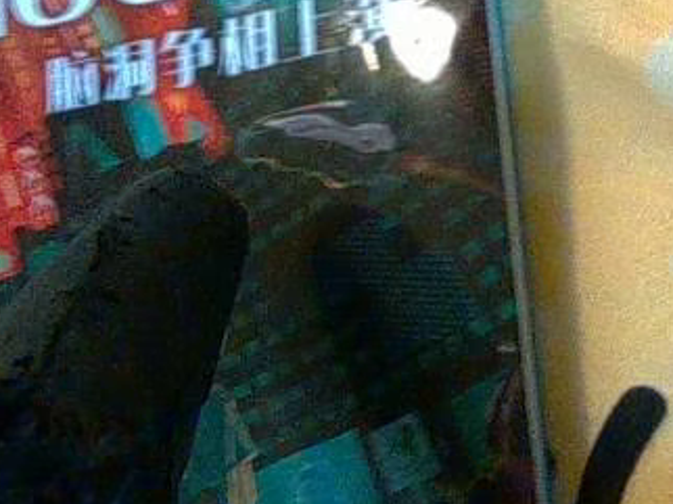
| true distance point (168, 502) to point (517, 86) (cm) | 6.4 |
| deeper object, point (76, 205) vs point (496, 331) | point (76, 205) |
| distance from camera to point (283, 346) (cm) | 11.7 |
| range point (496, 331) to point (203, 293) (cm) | 3.5 |
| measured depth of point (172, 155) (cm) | 12.7 |
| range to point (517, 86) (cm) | 10.9 |
